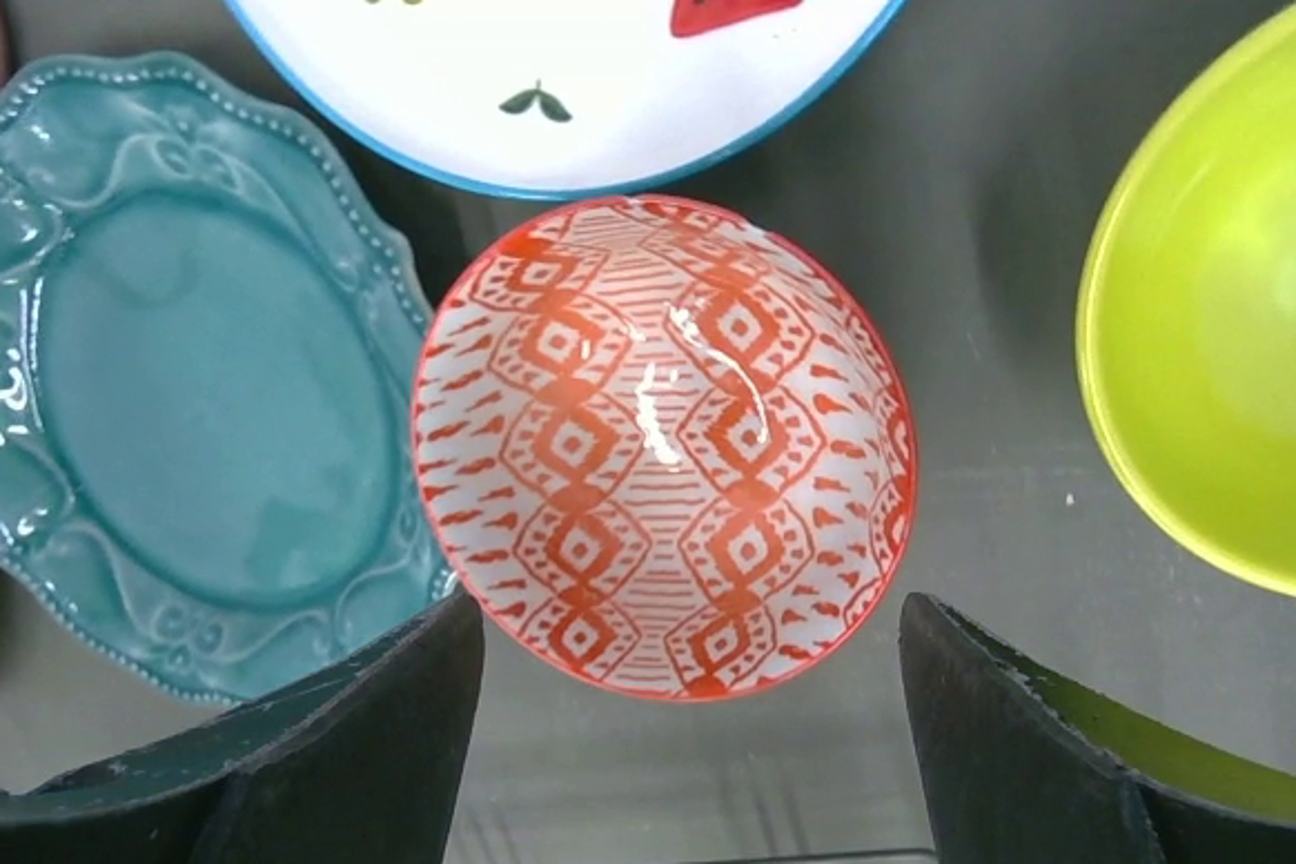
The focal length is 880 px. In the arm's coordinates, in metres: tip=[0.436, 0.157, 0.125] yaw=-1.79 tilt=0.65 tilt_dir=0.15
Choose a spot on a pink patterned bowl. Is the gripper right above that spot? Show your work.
Pink patterned bowl: at (660, 419)
Going straight down, the gripper lands at: (783, 481)
Offset right in the image ≈ -0.035 m
Offset up in the image ≈ 0.014 m
Image right, in the arm's axes = (cos(yaw), sin(yaw)) = (cos(-1.79), sin(-1.79)) = (-0.217, -0.976)
Image up, in the arm's axes = (-sin(yaw), cos(yaw)) = (0.976, -0.217)
Move = offset right · image right + offset up · image up = -0.035 · (-0.217, -0.976) + 0.014 · (0.976, -0.217) = (0.021, 0.031) m
New position = tip + move = (0.436, 0.157) + (0.021, 0.031) = (0.457, 0.188) m
Distance to move = √(0.021² + 0.031²) = 0.037 m
Lined up (within 0.02 m)? 0.037 ≥ 0.02, so no
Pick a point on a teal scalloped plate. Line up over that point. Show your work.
Teal scalloped plate: at (214, 317)
Going straight down, the gripper lands at: (783, 481)
Offset right in the image ≈ -0.180 m
Offset up in the image ≈ 0.038 m
Image right, in the arm's axes = (cos(yaw), sin(yaw)) = (cos(-1.79), sin(-1.79)) = (-0.217, -0.976)
Image up, in the arm's axes = (-sin(yaw), cos(yaw)) = (0.976, -0.217)
Move = offset right · image right + offset up · image up = -0.180 · (-0.217, -0.976) + 0.038 · (0.976, -0.217) = (0.076, 0.167) m
New position = tip + move = (0.436, 0.157) + (0.076, 0.167) = (0.512, 0.324) m
Distance to move = √(0.076² + 0.167²) = 0.183 m
Lined up before moving (within 0.02 m)? 0.183 ≥ 0.02, so no
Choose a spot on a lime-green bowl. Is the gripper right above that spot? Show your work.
Lime-green bowl: at (1254, 286)
Going straight down, the gripper lands at: (783, 481)
Offset right in the image ≈ 0.102 m
Offset up in the image ≈ 0.053 m
Image right, in the arm's axes = (cos(yaw), sin(yaw)) = (cos(-1.79), sin(-1.79)) = (-0.217, -0.976)
Image up, in the arm's axes = (-sin(yaw), cos(yaw)) = (0.976, -0.217)
Move = offset right · image right + offset up · image up = 0.102 · (-0.217, -0.976) + 0.053 · (0.976, -0.217) = (0.030, -0.111) m
New position = tip + move = (0.436, 0.157) + (0.030, -0.111) = (0.466, 0.046) m
Distance to move = √(0.030² + (-0.111)²) = 0.115 m
Lined up (within 0.02 m)? 0.115 ≥ 0.02, so no
